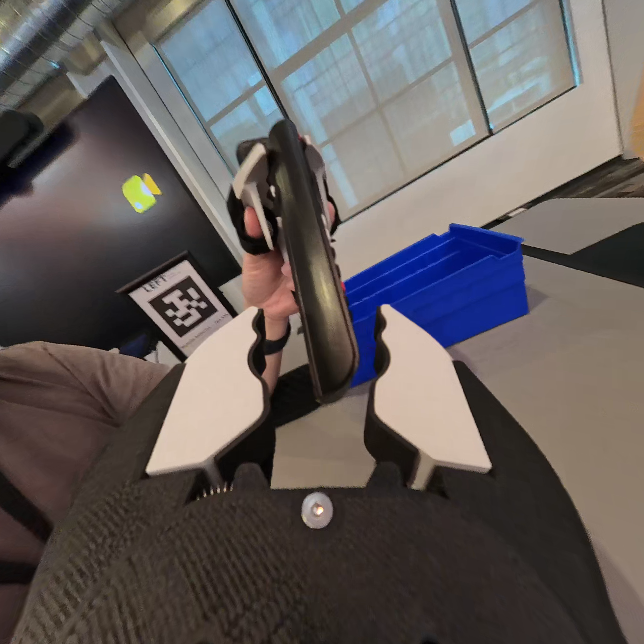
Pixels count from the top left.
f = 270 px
Between the framed marker sign at column 181, row 306 and the blue bin at column 453, row 289, the one lying at greater depth is the framed marker sign.
The estimated depth of the spot at pixel column 221, row 376 from the camera is 86 millimeters.
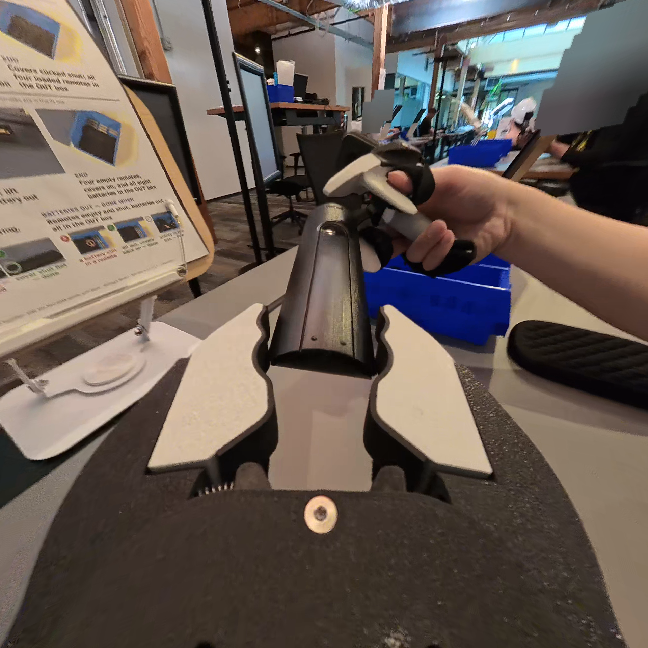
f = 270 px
Between the white stand at column 68, row 400 and the black remote at column 326, row 280, the one lying at greater depth is the white stand.
The estimated depth of the spot at pixel column 120, row 51 from the camera is 3287 millimeters.
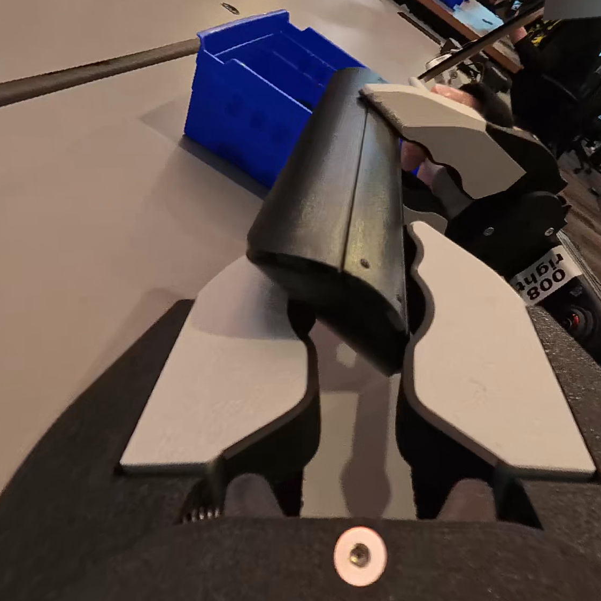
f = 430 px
Between the black remote at column 340, row 202 and the spot at pixel column 551, row 63, the one lying at greater depth is the spot at pixel column 551, row 63.
The estimated depth of the spot at pixel column 298, row 360 from the camera is 82 millimeters.
